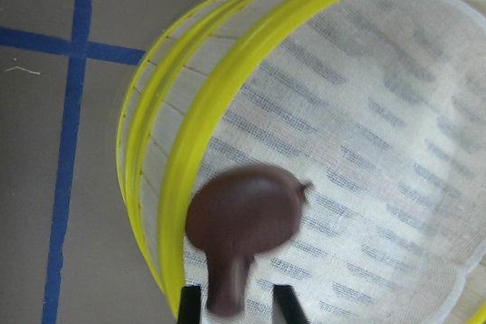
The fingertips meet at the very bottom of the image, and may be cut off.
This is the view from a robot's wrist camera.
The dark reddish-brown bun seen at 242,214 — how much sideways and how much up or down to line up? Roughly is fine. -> Right by 2mm; up by 36mm
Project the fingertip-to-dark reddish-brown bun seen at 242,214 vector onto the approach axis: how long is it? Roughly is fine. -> 6mm
